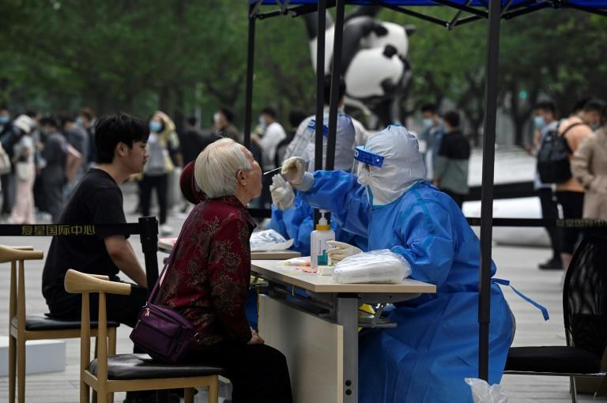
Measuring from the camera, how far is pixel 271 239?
40.9ft

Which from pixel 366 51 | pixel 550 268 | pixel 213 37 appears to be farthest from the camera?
pixel 213 37

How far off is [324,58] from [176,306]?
383 centimetres

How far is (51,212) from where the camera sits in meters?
35.7

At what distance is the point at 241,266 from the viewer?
8797mm

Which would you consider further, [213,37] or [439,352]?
[213,37]

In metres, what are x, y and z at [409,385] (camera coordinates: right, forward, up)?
(0.44, 9.48, -0.76)

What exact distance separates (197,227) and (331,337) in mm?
673

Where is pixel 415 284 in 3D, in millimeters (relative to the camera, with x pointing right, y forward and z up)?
(425, 8687, -317)

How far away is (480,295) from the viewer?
923cm

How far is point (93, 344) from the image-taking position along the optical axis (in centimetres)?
1568

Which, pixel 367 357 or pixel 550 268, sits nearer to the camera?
pixel 367 357

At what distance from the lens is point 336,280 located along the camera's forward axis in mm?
8758

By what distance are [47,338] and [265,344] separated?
1.54m

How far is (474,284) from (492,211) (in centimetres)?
63

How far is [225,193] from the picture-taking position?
29.8ft

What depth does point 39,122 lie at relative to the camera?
147 feet

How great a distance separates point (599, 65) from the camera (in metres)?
78.0

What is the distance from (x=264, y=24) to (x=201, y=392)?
205ft

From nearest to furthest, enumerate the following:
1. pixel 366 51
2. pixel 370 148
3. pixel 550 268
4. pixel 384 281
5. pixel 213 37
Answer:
pixel 384 281
pixel 370 148
pixel 550 268
pixel 366 51
pixel 213 37

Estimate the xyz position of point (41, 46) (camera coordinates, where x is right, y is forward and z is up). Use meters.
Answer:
(-7.85, 68.56, 4.65)

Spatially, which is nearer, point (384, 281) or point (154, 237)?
point (384, 281)

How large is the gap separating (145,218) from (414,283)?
2.72m
